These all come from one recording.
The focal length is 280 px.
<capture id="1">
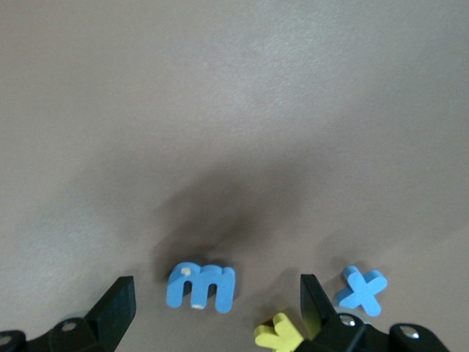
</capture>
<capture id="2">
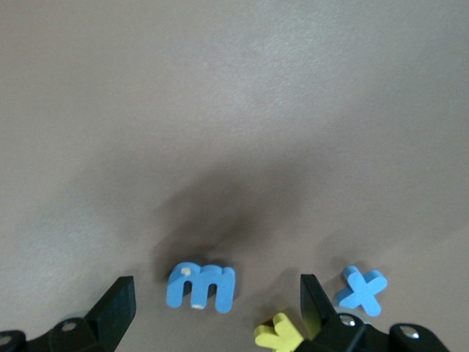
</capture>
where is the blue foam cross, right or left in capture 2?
right
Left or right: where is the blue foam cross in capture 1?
right
